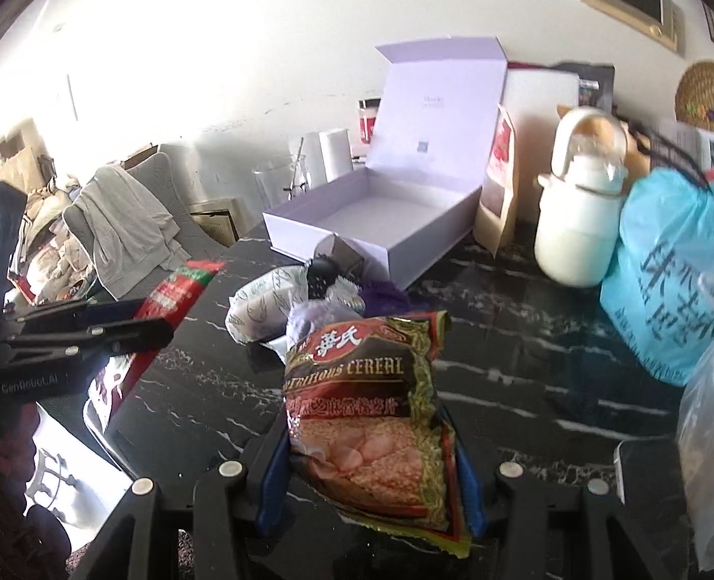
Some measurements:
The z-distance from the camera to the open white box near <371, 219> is 0.471 m.
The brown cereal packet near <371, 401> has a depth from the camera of 0.093 m.
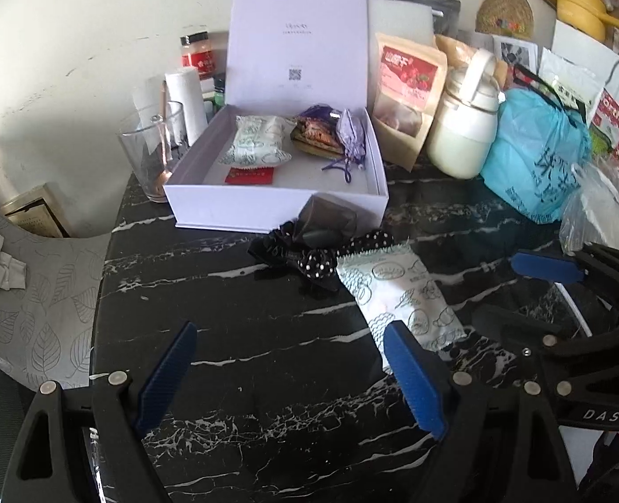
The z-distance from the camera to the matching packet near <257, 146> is 0.299 m.
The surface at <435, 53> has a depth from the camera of 0.229 m.
